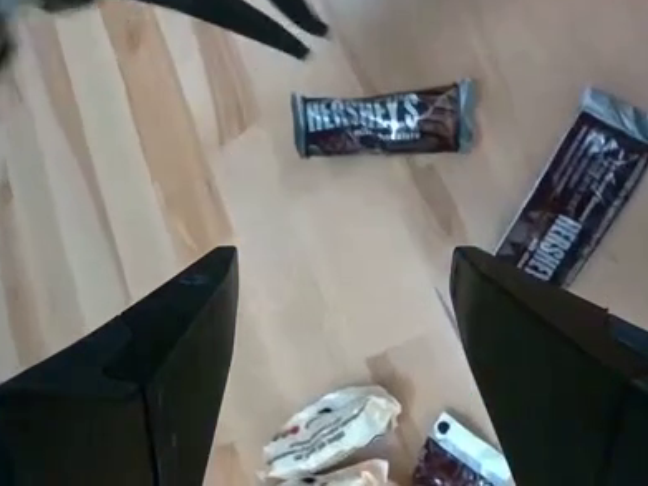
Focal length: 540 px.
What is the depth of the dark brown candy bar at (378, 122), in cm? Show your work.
True size ≈ 8.0 cm
Opposite edges: (296, 130), (472, 114)
Size in the image = √((472 - 296)² + (130 - 114)²) = 177 px
Distance = focal length · true size / size in the image = 540 · 8.0 / 177 = 24.4 cm
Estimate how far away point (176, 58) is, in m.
0.318
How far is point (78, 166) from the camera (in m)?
0.358
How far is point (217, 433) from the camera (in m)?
0.279
